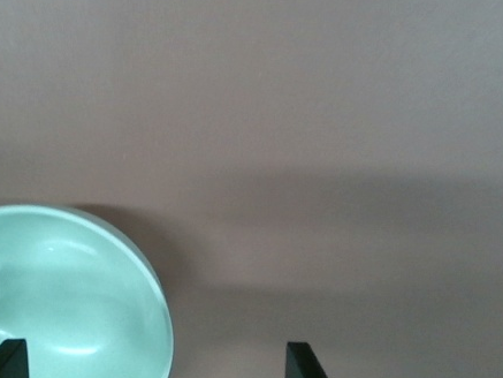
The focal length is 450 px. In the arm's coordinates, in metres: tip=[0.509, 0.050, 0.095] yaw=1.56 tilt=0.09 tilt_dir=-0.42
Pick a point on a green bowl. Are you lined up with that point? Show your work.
Green bowl: pixel (43, 274)
Where the gripper would land: (176, 257)
Offset right in the picture ~ -0.079 m
Offset up in the picture ~ -0.010 m
Picture right, in the arm's axes = (cos(yaw), sin(yaw)) = (cos(1.56), sin(1.56)) = (0.011, 1.000)
Picture up, in the arm's axes = (-sin(yaw), cos(yaw)) = (-1.000, 0.011)
Move = offset right * picture right + offset up * picture up = -0.079 * (0.011, 1.000) + (-0.010) * (-1.000, 0.011) = (0.009, -0.079) m
New position = tip + move = (0.509, 0.050) + (0.009, -0.079) = (0.518, -0.029) m
Length of the move = sqrt(0.009**2 + (-0.079)**2) = 0.080 m
Lined up (within 0.02 m)? 0.080 >= 0.02, so no
